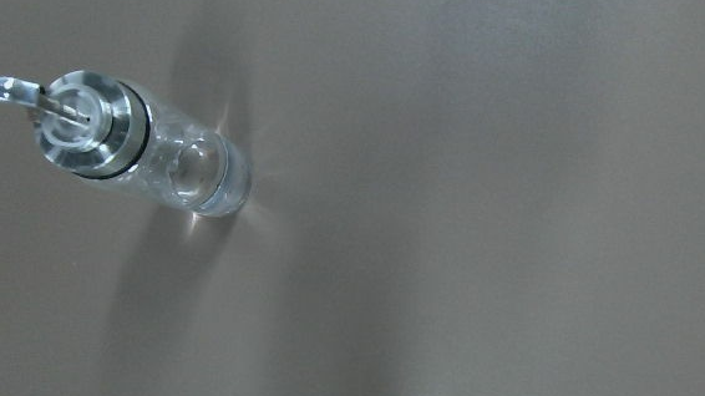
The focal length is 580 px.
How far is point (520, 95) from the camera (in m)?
0.433
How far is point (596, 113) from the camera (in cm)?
42.9
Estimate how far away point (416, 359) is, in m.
0.429
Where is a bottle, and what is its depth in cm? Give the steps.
Position in the image: (104, 130)
Endpoints: (108, 188), (138, 85)
Size in pixels = √((138 - 108)² + (188 - 85)²) = 107 px
Actual size ≈ 5.6 cm
Distance = focal length × actual size / size in pixels = 580 × 5.6 / 107 = 30.4 cm
